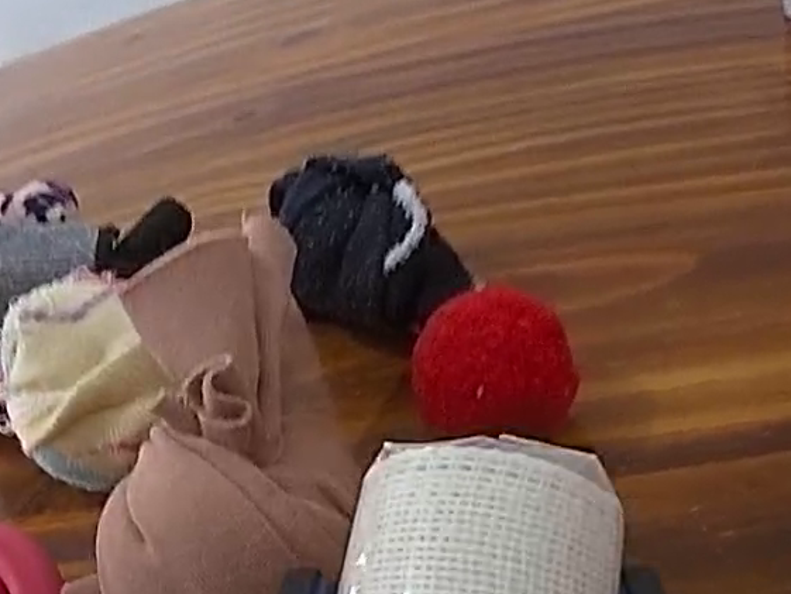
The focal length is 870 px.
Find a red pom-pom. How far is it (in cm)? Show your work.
Pixel: (494, 366)
Edge pixels: (412, 360), (574, 362)
Apparent span = sqrt((574 - 412)^2 + (362 - 360)^2) = 162 px
Physical span: about 3.7 cm
Depth = focal length * physical span / apparent span = 870 * 3.7 / 162 = 19.9 cm
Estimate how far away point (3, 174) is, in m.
0.484
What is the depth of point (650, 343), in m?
0.233
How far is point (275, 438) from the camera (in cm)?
18.1
